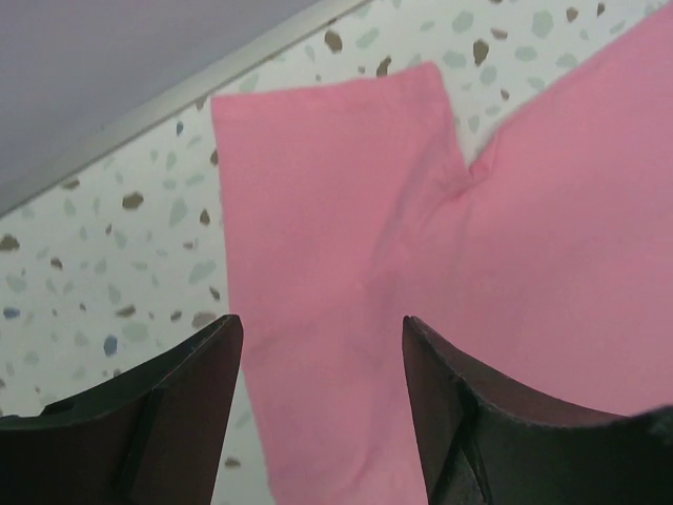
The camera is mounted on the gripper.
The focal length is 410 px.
Depth estimate for the surface at x=363, y=195, please.
[A] 531 mm [B] 311 mm [C] 1545 mm [D] 905 mm
-> [B]
How far does the surface at x=331, y=195 lie from the point of view of this shot?
[A] 55 mm [B] 98 mm [C] 314 mm [D] 175 mm
-> [C]
Could you estimate how far the surface at x=386, y=42 is from the camera?
[A] 481 mm [B] 320 mm [C] 212 mm [D] 725 mm
-> [B]
